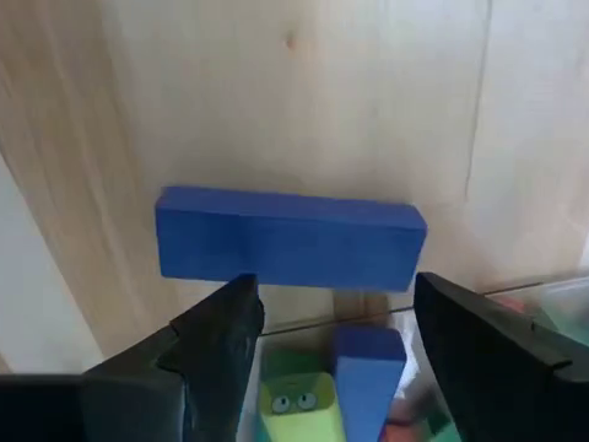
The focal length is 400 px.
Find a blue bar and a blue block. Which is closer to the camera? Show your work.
Blue bar: pixel (288, 240), depth ≈ 11.2 cm
Blue block: pixel (366, 367), depth ≈ 13.5 cm
Comparison: 11.2 < 13.5
Closer to the camera: blue bar
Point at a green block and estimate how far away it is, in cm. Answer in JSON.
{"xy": [298, 399], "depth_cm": 13.5}
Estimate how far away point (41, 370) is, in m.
0.16
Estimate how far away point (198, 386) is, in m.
0.06
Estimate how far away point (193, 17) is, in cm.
9.6
